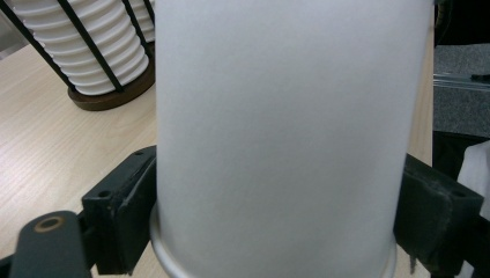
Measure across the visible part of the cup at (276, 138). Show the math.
Actual size ≈ 6.3 cm
Endpoints: (158, 138), (408, 138)
Apparent size = 408 - 158 = 250 px
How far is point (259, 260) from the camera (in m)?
0.062
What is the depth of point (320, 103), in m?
0.051
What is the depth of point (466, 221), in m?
0.063
